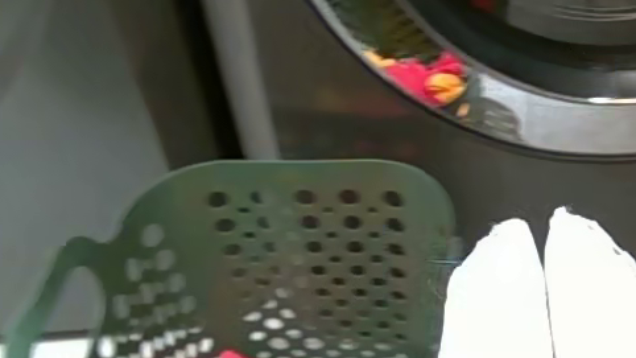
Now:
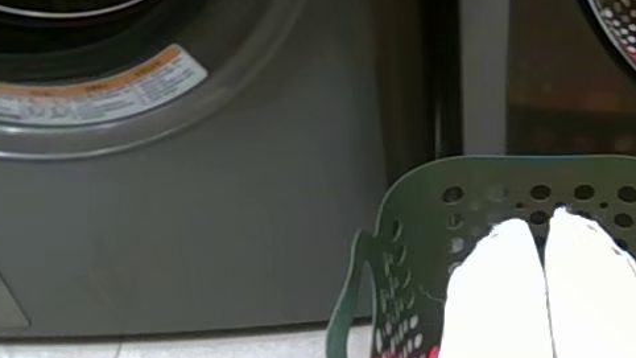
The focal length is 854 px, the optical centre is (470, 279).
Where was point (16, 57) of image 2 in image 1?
out of view
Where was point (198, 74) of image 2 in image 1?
out of view
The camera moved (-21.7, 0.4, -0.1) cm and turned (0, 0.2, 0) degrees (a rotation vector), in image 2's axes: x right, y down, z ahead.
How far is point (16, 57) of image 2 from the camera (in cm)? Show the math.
Match in image 1: out of view, so can't triangulate
Depth ≈ 75.7 cm
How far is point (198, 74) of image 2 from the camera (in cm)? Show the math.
Match in image 1: out of view, so can't triangulate
Depth ≈ 77.2 cm
